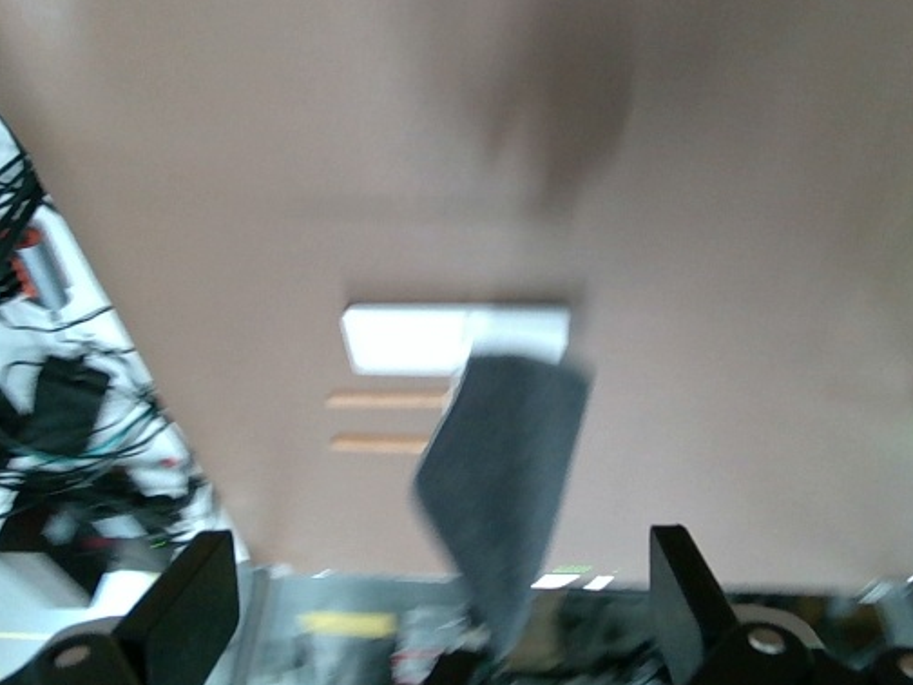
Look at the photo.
### Quick one: is the dark grey towel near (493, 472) leftward of the tool tip? Write 1 for yes and 0 for no.
0

### What depth would a depth sensor at the camera report for the dark grey towel?
about 38.1 cm

